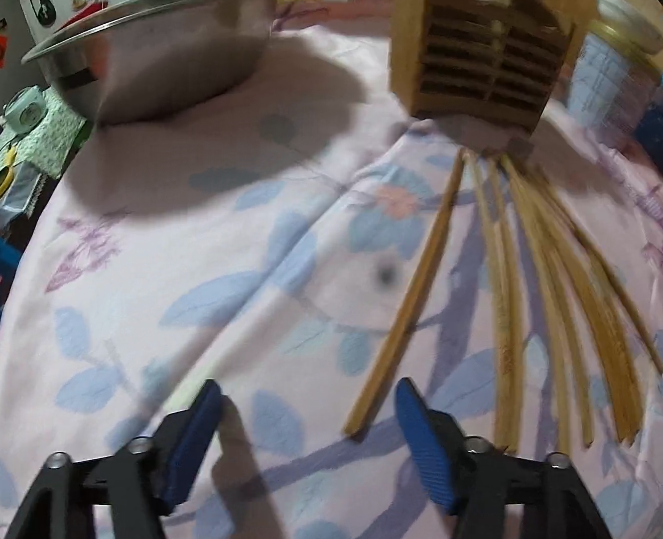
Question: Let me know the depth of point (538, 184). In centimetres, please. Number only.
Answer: 19.9

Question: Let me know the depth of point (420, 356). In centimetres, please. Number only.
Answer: 12.8

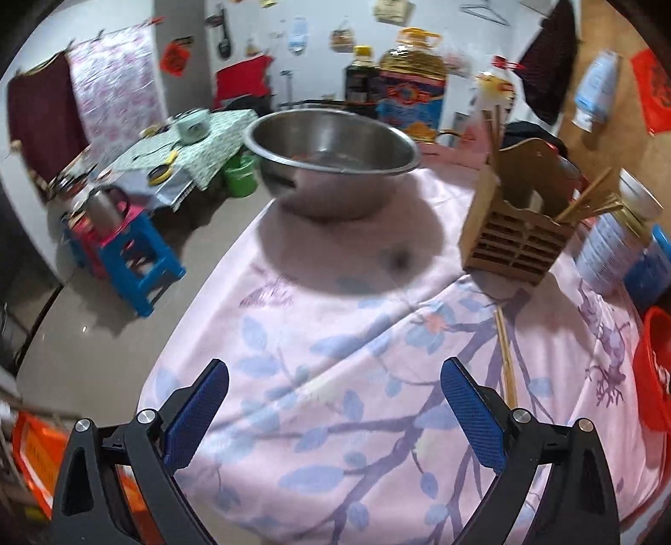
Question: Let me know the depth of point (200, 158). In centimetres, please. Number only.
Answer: 129.7

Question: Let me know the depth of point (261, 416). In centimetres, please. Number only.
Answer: 20.9

